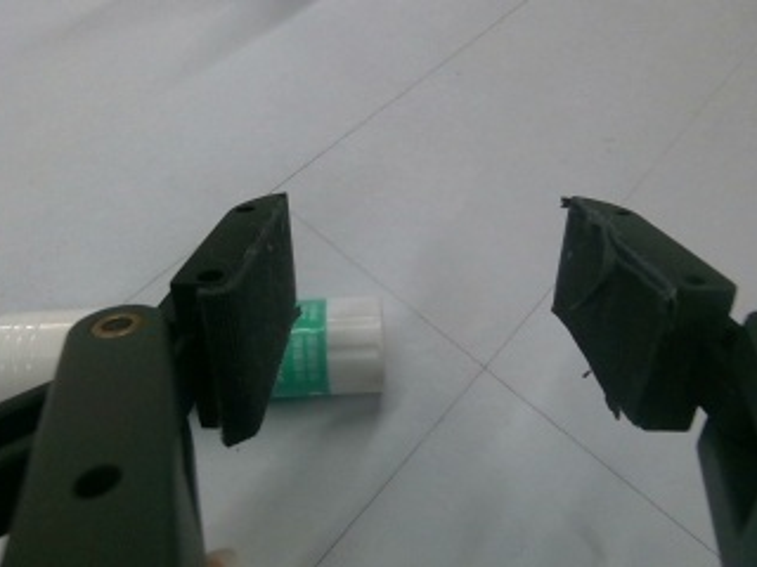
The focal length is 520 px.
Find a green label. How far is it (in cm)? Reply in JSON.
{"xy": [303, 381], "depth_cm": 12.6}
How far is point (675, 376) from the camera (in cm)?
8.2
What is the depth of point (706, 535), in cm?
12.5
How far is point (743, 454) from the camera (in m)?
0.070
